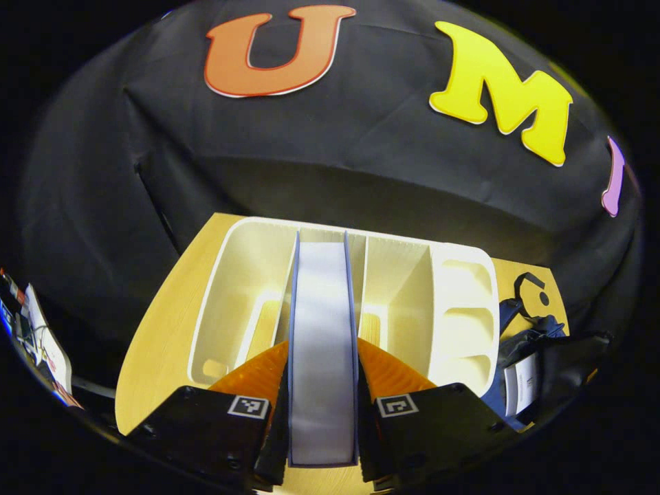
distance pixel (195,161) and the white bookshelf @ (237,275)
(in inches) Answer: 14.3 inches
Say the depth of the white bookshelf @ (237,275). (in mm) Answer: 252 millimetres
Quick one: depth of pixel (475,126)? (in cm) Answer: 27.0 centimetres
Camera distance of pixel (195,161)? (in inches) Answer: 15.7 inches
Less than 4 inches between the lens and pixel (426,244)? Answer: no
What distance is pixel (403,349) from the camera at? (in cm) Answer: 24.6 centimetres
